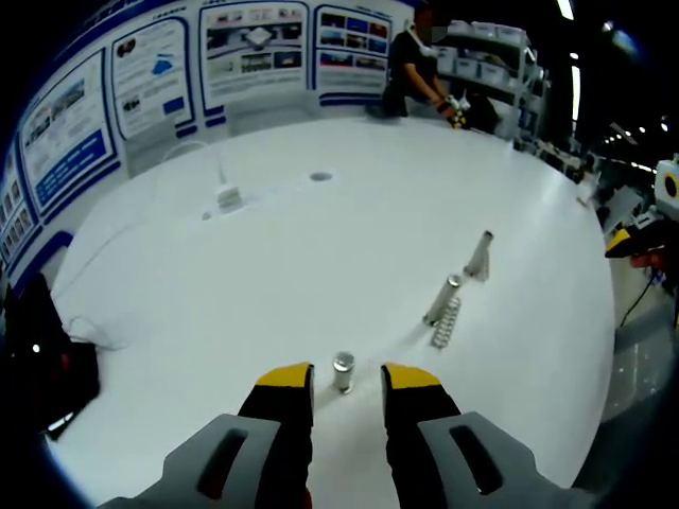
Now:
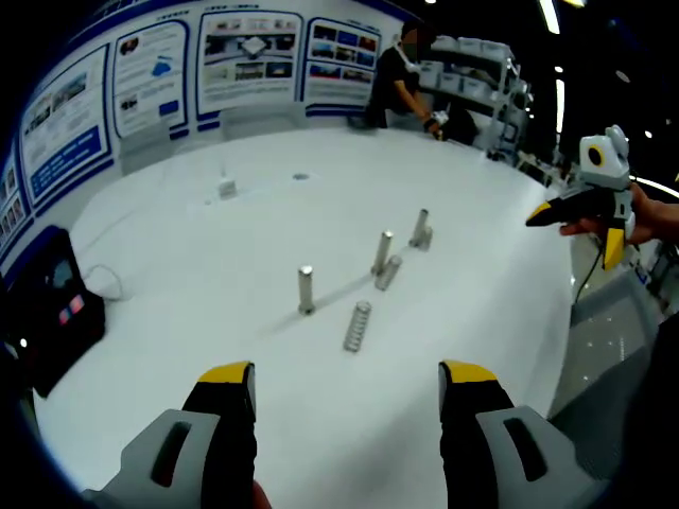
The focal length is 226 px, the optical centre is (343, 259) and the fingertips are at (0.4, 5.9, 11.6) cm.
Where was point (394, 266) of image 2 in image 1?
[452, 311]
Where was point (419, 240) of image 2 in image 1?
[477, 268]
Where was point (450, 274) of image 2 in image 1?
[513, 312]
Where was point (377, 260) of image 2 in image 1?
[433, 308]
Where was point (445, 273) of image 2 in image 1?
[508, 311]
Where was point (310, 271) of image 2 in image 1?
[348, 369]
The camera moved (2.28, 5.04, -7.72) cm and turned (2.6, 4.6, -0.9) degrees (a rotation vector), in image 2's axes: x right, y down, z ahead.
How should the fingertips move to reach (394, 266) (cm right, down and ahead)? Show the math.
In image 1: (452, 311)
Lens distortion: too large to triangulate
Depth by eye: about 27.3 cm
Right of the camera = (x - centre x) * depth / focal length = (394 - 343) * 27.3 / 226 = 6.2 cm
Down from the camera = (y - centre y) * depth / focal length = (266 - 259) * 27.3 / 226 = 0.8 cm
From the fingertips = (right, down, depth) - fingertips = (6.2, 0.8, 27.3) - (0.4, 5.9, 11.6) = (5.8, -5.1, 15.7) cm
Between the fingers? no
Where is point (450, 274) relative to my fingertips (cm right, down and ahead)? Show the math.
In image 1: (513, 312)
Lens distortion: too large to triangulate
Depth by eye: about 28.2 cm
Right of the camera: about 14.6 cm
Down from the camera: about 2.0 cm
From the fingertips = (right, down, depth) - fingertips = (14.6, 2.0, 28.2) - (0.4, 5.9, 11.6) = (14.2, -3.9, 16.6) cm
Between the fingers? no
